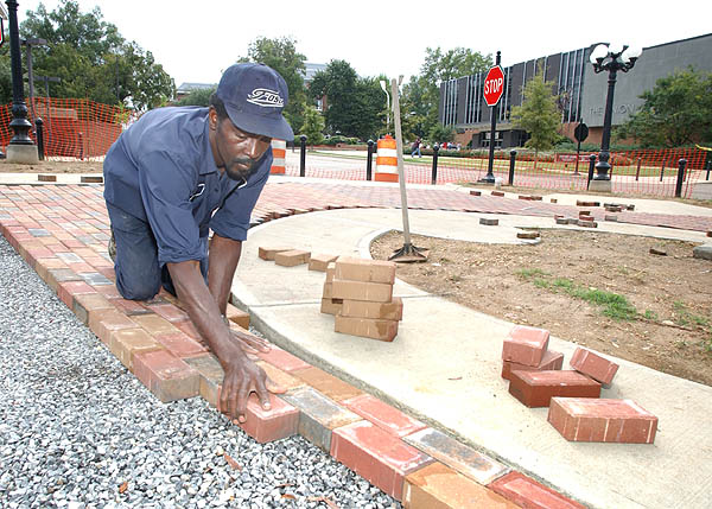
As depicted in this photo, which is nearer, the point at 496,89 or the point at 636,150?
the point at 496,89

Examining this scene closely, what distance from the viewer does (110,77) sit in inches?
2178

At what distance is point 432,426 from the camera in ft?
6.64

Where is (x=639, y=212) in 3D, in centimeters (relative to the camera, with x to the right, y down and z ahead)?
(533, -78, 1008)

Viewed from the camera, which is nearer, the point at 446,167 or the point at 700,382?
the point at 700,382

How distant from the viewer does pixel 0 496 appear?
1566mm

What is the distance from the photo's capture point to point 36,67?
188 ft

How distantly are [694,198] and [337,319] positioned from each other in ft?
45.7

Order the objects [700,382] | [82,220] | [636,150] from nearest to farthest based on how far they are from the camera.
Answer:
[700,382] < [82,220] < [636,150]

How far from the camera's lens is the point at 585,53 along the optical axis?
5425 cm

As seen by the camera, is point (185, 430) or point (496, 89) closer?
point (185, 430)

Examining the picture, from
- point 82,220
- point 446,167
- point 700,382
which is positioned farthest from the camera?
point 446,167

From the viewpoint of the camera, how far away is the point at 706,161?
80.2 feet

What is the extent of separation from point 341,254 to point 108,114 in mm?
20809

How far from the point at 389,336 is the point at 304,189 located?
24.8 feet

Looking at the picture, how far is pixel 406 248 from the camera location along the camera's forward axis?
16.0ft

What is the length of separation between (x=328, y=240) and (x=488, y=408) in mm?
3378

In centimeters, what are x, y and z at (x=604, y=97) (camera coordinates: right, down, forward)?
(2256, -1421, 4853)

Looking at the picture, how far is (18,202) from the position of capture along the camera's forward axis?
20.1 ft

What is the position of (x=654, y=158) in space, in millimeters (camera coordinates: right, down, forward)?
(17569, -5658, 31484)

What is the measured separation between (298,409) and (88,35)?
85.2m

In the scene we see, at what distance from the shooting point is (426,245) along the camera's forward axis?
5508mm

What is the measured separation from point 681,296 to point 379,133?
243 ft
